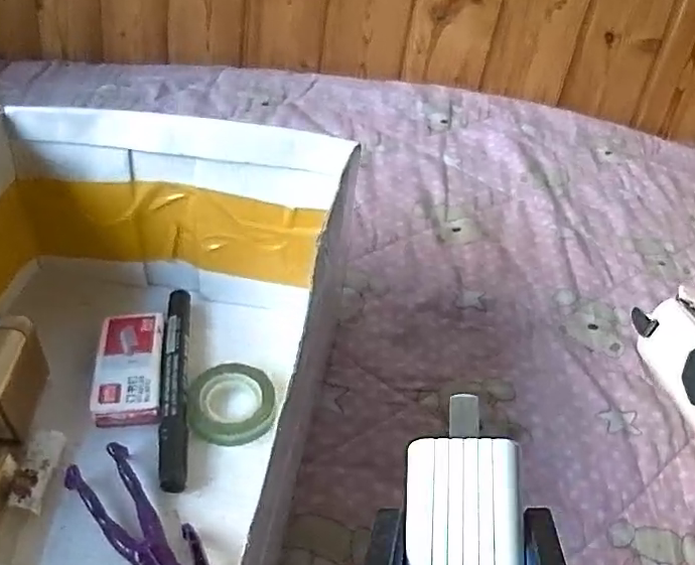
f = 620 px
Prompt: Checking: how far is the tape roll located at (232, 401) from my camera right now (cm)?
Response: about 32.0 centimeters

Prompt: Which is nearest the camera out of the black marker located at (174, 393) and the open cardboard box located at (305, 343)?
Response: the open cardboard box

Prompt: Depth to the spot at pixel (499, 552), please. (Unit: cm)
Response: about 9.7 centimeters

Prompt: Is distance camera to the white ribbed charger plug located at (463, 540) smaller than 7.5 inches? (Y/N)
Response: Y

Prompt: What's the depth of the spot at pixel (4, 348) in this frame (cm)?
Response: about 28.3 centimeters

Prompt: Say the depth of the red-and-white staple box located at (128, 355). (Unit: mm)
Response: about 327 millimeters

